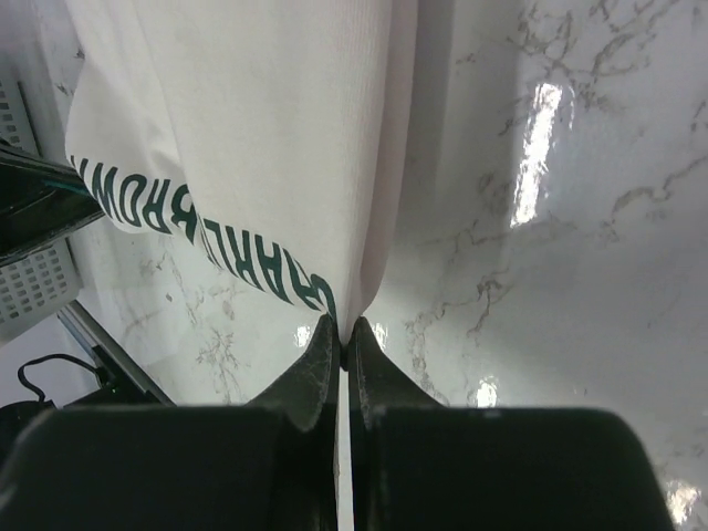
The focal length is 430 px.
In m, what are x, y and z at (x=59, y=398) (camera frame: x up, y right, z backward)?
(-0.169, -0.374, -0.547)

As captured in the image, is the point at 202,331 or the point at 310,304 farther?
the point at 202,331

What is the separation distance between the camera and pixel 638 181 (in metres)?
0.100

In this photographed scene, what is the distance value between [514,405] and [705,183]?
0.283 feet

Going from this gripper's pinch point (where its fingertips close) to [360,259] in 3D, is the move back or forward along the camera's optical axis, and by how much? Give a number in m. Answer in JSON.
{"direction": "back", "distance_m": 0.028}

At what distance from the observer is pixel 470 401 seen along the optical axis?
158 millimetres

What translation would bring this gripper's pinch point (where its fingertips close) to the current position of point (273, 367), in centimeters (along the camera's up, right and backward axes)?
(-3.9, -4.4, -10.6)

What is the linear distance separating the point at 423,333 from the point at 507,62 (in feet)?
0.311

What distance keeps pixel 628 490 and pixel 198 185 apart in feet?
0.561

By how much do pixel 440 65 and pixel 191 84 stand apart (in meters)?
0.087

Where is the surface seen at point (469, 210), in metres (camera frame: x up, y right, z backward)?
(0.017, 0.036, -0.133)

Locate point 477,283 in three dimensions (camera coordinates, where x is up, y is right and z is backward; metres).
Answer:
(-0.006, 0.041, -0.140)

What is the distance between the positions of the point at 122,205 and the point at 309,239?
0.463 ft

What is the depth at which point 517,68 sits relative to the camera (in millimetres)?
111

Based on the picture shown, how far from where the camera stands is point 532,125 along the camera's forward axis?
4.43 inches

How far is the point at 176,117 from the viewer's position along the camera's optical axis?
0.166 m

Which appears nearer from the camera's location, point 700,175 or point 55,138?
point 700,175

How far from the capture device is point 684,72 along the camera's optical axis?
8.9 cm

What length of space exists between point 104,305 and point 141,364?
0.086 metres

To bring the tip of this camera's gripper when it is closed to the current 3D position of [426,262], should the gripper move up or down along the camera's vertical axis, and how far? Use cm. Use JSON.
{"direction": "up", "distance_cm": 2.2}

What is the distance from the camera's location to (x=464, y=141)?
0.416 feet

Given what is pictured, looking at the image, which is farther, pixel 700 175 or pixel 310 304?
pixel 310 304

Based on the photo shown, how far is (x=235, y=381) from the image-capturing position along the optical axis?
0.302m

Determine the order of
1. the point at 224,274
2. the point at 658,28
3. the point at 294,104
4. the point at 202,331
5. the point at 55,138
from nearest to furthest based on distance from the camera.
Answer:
the point at 658,28 < the point at 294,104 < the point at 224,274 < the point at 202,331 < the point at 55,138

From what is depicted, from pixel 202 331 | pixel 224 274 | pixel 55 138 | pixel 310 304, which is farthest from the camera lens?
pixel 55 138

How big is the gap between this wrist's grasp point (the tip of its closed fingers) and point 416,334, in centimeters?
3.2

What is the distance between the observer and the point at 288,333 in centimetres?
23.1
